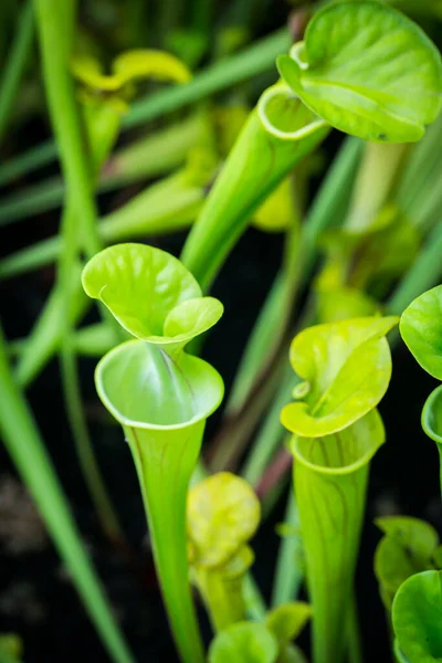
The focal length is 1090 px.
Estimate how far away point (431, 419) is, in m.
0.480
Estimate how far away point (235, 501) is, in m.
0.604
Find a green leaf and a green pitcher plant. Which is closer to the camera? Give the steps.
Green leaf: at (150, 294), depth ~ 49.9 cm
Green pitcher plant: at (222, 543), depth ~ 60.1 cm
Comparison: 49.9 < 60.1
Answer: green leaf
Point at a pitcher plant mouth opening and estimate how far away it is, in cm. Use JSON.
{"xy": [157, 387], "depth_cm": 51.7}
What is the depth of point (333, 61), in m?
0.516
